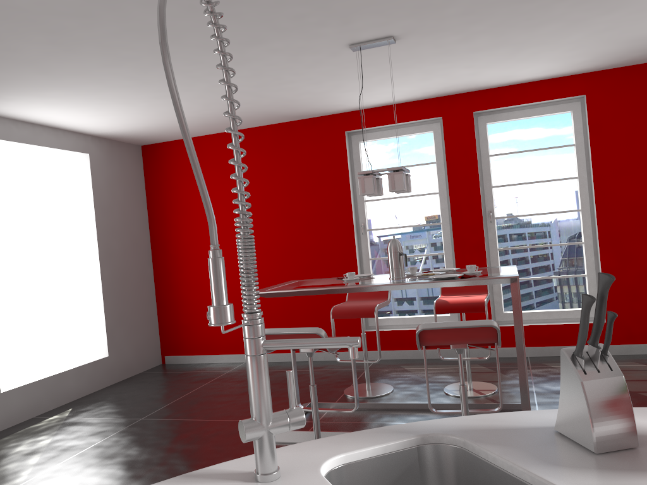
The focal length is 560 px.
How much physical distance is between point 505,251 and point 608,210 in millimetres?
977

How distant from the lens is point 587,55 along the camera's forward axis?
180 inches

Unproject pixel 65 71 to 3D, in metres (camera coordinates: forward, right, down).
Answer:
(3.79, -1.74, -1.16)

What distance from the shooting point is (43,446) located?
4.05 m

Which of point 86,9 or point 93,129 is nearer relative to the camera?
point 86,9

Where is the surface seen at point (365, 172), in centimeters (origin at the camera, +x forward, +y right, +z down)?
(368, 28, -46)

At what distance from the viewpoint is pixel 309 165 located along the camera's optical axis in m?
5.99

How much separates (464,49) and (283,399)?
3109 millimetres

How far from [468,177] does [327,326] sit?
2.13m

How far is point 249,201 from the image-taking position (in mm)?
6226

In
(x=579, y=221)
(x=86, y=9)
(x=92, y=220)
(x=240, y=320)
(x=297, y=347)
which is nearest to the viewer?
(x=297, y=347)

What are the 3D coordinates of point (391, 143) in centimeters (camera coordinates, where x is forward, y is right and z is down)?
(583, 71, -103)

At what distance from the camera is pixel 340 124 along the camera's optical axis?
5865 millimetres

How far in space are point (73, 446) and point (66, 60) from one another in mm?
2651

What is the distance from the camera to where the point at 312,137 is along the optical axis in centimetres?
597

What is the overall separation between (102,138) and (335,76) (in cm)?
288

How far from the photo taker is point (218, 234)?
6355mm

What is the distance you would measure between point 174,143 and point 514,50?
3.89 metres

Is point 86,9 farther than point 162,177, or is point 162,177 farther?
point 162,177

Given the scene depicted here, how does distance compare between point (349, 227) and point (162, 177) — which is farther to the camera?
point (162, 177)

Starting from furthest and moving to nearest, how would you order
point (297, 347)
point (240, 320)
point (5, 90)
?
point (240, 320), point (5, 90), point (297, 347)

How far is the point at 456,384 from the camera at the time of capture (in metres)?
4.60

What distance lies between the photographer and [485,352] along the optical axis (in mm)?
5479
